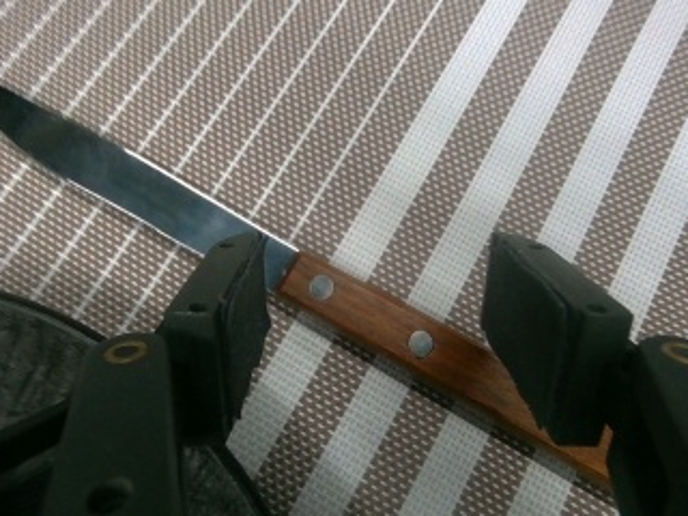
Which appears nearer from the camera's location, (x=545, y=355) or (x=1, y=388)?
(x=545, y=355)

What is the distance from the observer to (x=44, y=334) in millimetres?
96

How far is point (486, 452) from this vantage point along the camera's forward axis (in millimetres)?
116

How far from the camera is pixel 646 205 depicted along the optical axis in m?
0.127

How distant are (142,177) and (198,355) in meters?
0.076

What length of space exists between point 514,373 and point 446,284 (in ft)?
0.131

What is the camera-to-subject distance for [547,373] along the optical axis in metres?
0.073

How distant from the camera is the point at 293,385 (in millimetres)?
118

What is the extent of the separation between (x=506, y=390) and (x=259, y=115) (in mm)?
97

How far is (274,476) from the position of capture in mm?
114

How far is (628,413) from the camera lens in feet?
0.215

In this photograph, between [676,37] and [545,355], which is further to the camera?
[676,37]

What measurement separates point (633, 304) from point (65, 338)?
135 millimetres

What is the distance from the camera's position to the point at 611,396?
6.9 centimetres

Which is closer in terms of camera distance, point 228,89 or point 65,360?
point 65,360

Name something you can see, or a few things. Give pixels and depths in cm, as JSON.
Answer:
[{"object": "knife", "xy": [179, 209], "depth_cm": 12.5}]

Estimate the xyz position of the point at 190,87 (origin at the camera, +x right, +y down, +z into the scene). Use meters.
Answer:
(-0.045, -0.050, 0.135)

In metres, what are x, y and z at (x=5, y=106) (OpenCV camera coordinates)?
(-0.097, -0.043, 0.131)
